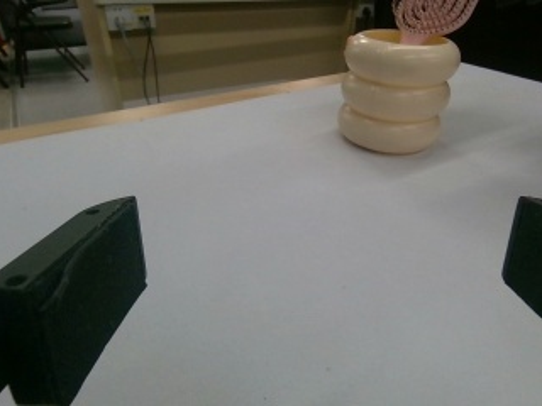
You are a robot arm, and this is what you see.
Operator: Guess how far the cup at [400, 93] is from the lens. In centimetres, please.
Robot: 32 cm
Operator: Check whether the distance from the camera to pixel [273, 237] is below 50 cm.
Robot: Yes
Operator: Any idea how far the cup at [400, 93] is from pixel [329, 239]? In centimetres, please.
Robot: 16 cm
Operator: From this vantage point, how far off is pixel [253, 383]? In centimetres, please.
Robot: 17 cm
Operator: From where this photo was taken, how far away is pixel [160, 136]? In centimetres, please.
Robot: 39 cm
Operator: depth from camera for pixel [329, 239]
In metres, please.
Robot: 0.25 m
